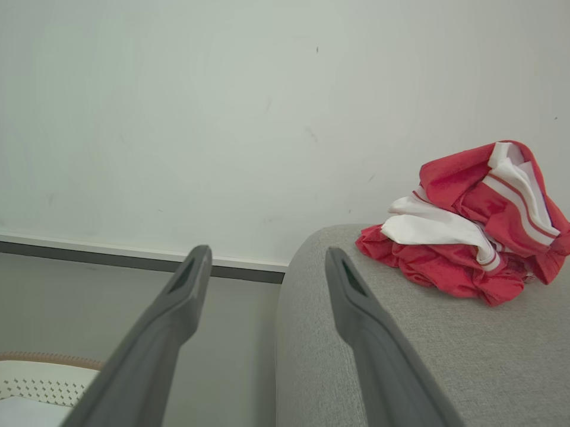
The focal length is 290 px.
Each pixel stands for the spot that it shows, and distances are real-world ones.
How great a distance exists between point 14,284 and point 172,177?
0.494 meters

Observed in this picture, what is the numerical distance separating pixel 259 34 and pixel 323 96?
0.171m

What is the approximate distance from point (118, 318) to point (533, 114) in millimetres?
1036

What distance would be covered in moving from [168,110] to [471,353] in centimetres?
66.2

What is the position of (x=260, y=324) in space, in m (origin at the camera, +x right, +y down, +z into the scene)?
(-0.060, 0.273, 0.692)

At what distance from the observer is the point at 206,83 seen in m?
0.608

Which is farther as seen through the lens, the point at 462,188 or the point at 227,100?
the point at 227,100

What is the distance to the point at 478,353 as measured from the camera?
0.251 metres

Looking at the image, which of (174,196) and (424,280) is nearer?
(424,280)

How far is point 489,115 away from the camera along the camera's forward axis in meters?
0.645

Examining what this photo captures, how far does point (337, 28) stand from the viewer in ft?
1.892

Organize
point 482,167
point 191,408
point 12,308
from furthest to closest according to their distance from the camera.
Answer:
1. point 12,308
2. point 191,408
3. point 482,167

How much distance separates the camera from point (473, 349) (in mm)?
255

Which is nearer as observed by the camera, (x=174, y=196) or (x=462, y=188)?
(x=462, y=188)

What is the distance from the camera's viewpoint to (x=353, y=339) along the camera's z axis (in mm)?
80

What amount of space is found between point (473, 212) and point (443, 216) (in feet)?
0.096

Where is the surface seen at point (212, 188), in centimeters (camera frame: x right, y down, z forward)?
(-17.9, -6.1, 70.7)

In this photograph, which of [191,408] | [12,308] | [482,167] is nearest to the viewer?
[482,167]

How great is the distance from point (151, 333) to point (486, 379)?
0.276 metres

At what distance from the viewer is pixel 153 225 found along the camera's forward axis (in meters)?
0.746

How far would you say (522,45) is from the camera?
589 millimetres

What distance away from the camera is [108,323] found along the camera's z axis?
2.041 feet

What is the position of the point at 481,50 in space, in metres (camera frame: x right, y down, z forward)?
(0.386, -0.322, 0.593)
